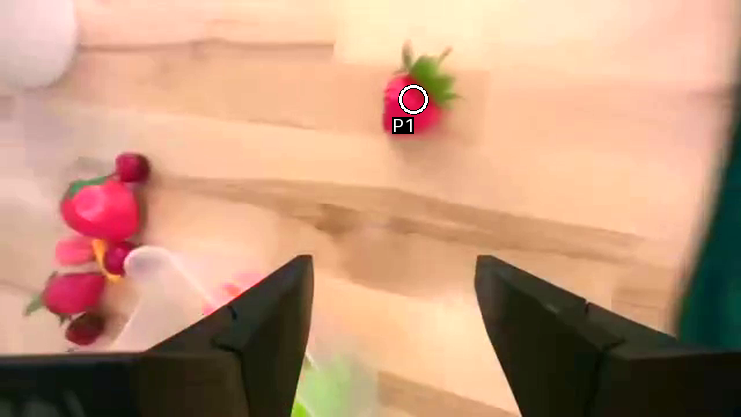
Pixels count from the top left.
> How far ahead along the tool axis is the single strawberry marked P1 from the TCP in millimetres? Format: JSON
{"estimate_mm": 111}
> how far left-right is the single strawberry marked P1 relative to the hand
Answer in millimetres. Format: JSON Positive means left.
{"left_mm": -13}
